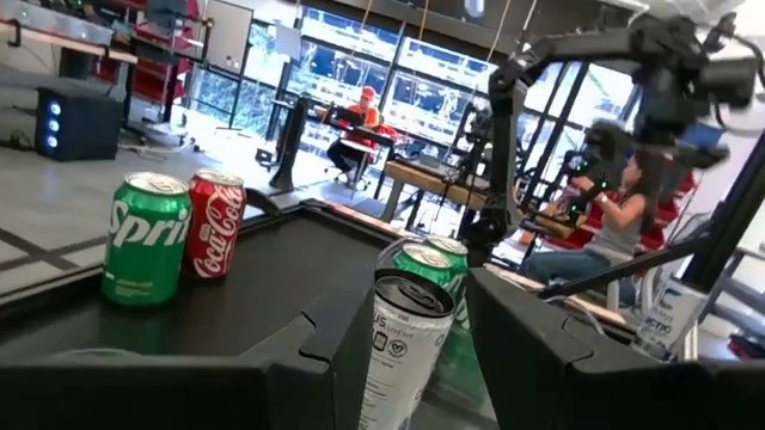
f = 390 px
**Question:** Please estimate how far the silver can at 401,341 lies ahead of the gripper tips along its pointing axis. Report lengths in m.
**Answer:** 0.086m

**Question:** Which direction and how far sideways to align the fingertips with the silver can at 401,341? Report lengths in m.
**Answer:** Left 0.002m

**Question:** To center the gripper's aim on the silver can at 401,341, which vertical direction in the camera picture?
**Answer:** Down

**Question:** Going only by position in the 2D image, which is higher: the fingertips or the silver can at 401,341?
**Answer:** The fingertips

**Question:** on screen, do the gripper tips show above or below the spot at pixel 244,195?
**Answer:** Below

